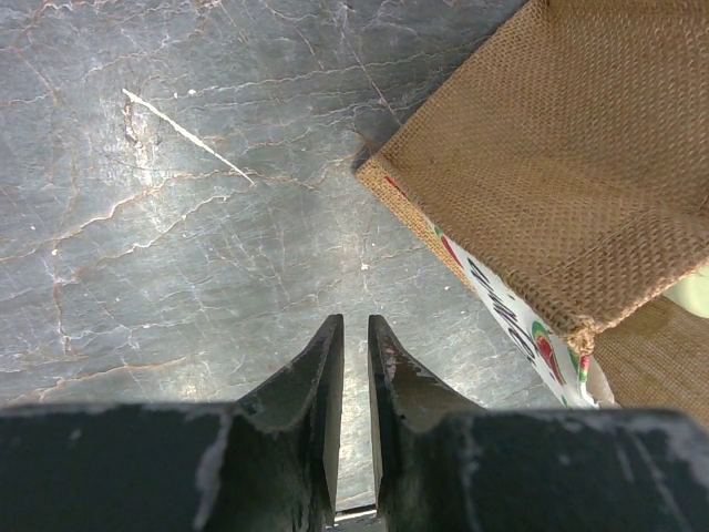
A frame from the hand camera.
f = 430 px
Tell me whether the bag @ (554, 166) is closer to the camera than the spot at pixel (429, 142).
yes
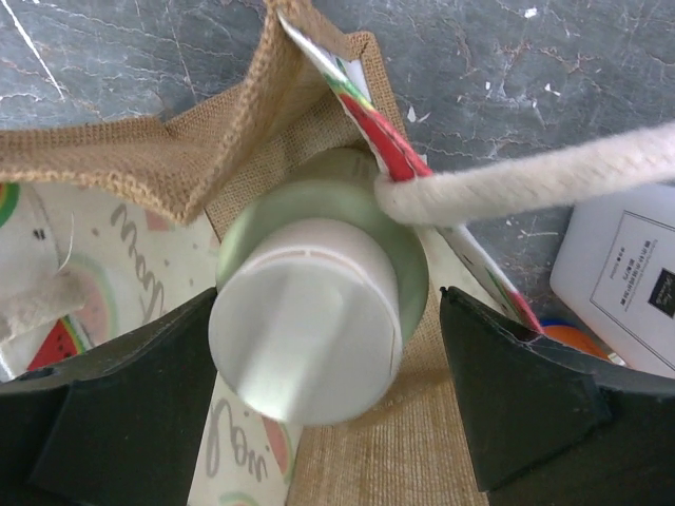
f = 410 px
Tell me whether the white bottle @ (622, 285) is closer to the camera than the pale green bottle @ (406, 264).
no
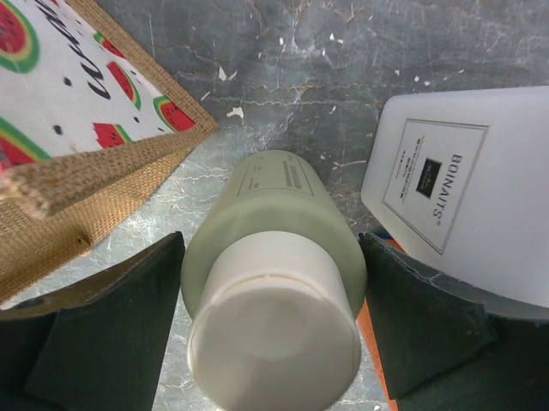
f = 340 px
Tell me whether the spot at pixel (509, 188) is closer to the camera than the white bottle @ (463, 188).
yes
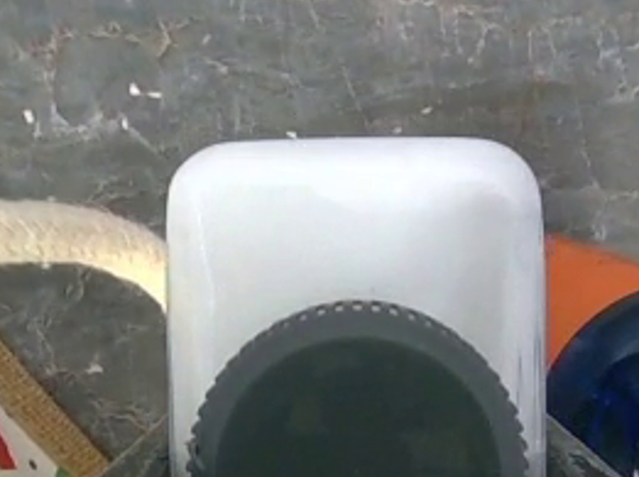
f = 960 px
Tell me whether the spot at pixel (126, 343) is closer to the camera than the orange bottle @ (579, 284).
no
